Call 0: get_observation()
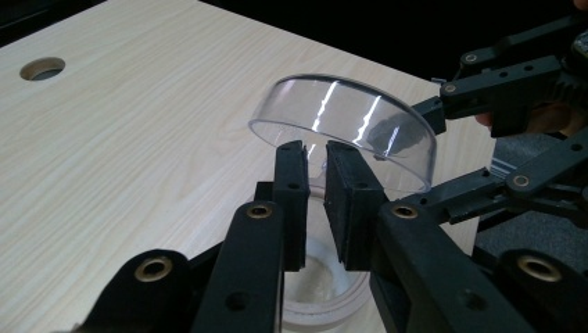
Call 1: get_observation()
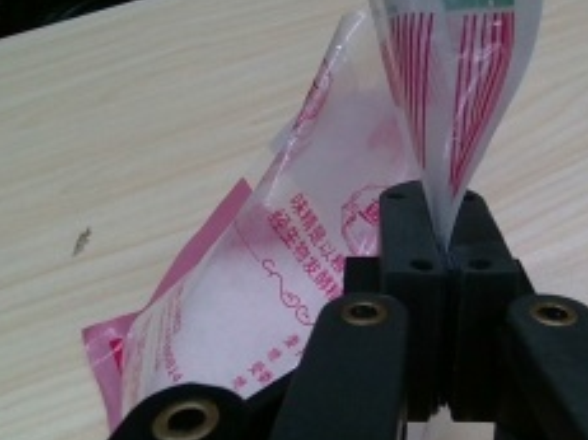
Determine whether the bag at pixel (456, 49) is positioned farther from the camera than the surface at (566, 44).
Nope

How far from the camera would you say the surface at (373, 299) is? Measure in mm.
78 mm

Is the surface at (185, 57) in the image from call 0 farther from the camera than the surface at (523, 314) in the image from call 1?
Yep

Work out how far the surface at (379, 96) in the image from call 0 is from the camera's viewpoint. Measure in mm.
112 mm

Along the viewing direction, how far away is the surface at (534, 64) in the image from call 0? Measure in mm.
145 mm

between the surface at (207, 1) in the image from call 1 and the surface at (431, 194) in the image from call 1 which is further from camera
The surface at (207, 1) in the image from call 1

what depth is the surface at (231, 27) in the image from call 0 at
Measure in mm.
453 mm

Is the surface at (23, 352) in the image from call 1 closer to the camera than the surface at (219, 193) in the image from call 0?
Yep

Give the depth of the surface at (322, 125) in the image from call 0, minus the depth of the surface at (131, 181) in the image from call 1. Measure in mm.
-184 mm

